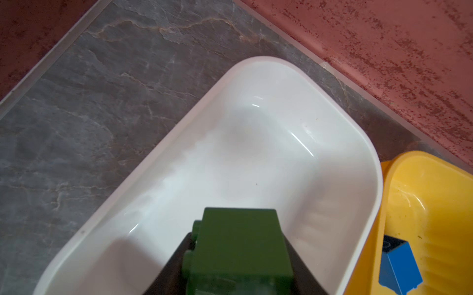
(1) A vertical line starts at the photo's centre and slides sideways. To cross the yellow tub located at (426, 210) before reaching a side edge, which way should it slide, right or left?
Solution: Right.
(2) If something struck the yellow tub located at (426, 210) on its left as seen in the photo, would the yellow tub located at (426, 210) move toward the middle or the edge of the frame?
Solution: The edge.
